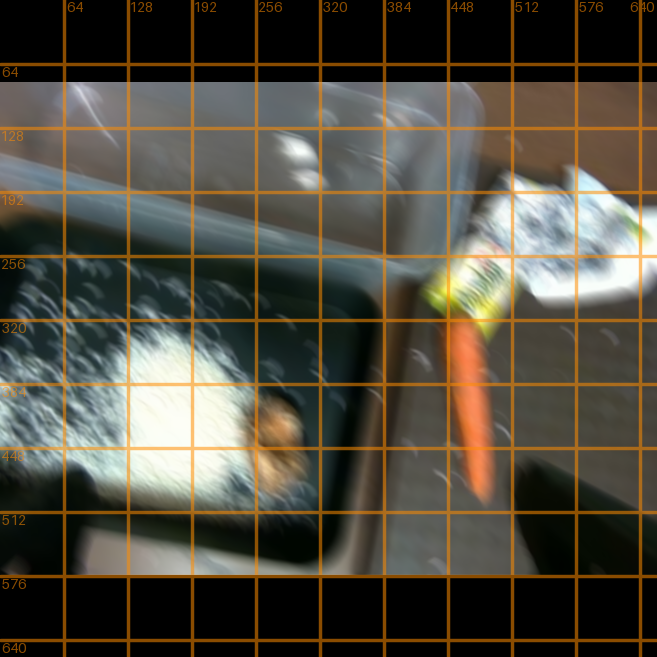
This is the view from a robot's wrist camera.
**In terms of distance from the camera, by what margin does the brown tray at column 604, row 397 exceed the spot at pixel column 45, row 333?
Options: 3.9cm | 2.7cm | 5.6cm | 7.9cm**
5.6cm

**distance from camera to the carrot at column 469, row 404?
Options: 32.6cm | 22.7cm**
32.6cm

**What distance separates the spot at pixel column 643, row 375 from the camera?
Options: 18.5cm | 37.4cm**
37.4cm

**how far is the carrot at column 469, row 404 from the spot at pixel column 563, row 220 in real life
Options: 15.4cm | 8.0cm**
15.4cm

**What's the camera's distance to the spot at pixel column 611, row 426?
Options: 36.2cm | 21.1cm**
36.2cm

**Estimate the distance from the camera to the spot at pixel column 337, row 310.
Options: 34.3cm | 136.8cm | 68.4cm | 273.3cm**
34.3cm

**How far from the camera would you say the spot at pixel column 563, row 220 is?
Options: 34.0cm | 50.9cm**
34.0cm

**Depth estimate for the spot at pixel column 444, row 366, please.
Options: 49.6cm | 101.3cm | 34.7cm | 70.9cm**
34.7cm

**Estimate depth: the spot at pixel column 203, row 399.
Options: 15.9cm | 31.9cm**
31.9cm

